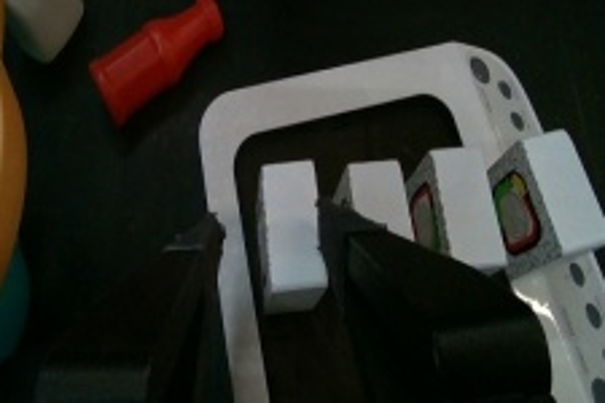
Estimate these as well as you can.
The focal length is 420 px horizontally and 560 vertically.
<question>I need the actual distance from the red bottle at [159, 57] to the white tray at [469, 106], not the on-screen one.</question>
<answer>About 6.2in.</answer>
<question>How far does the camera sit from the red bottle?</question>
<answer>About 8.7in.</answer>
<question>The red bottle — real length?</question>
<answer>About 2.9in.</answer>
